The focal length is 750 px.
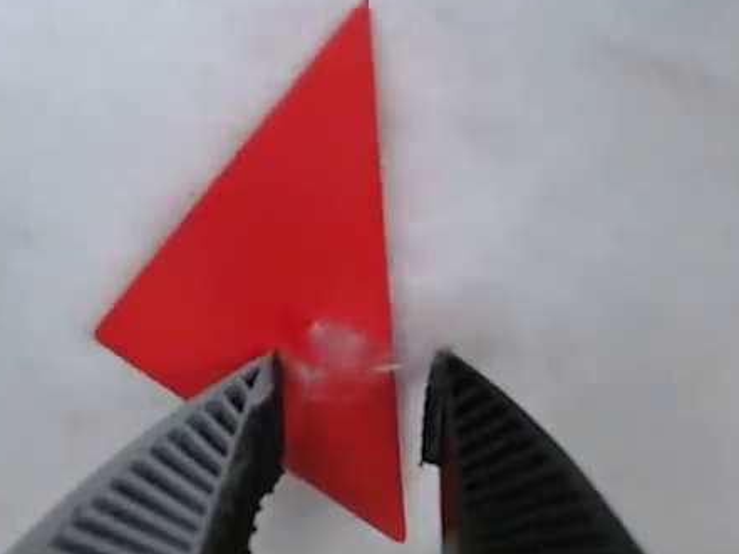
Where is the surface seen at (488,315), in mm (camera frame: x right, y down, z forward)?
(20, 6, 130)

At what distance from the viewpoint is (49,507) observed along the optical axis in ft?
0.479

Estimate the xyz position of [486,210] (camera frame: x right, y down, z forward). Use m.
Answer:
(0.019, -0.011, 0.122)

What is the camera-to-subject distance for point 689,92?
0.114 m

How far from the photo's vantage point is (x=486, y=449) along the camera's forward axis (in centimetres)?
10.4

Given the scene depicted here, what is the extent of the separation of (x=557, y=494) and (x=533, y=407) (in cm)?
4.1

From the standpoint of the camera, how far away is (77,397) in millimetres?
135

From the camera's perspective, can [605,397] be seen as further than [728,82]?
Yes

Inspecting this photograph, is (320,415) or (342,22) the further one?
(320,415)

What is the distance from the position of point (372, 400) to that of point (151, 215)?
0.049 meters

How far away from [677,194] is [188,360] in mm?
84

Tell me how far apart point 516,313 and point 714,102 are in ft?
0.144

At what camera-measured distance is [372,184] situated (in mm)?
117

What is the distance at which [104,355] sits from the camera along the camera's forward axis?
0.131 m

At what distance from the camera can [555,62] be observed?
0.112 meters

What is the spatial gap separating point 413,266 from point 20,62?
0.223 ft

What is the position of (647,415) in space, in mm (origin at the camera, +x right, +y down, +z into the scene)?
(49, 25, 139)

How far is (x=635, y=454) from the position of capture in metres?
0.142

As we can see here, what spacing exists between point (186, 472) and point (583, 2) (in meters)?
0.084

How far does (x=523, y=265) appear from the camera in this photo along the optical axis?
0.126m
